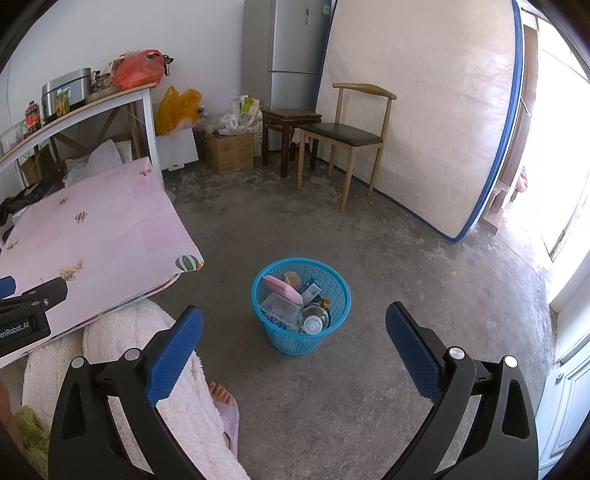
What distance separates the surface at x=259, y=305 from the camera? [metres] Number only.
0.507
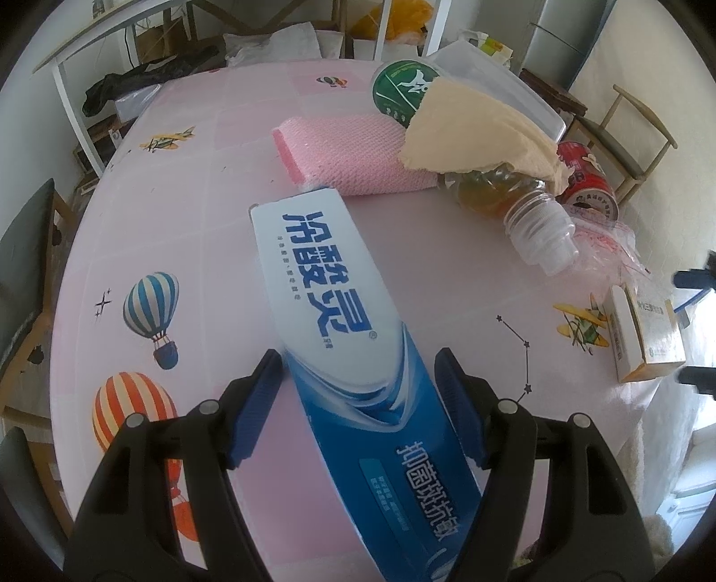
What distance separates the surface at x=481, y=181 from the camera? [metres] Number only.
0.144
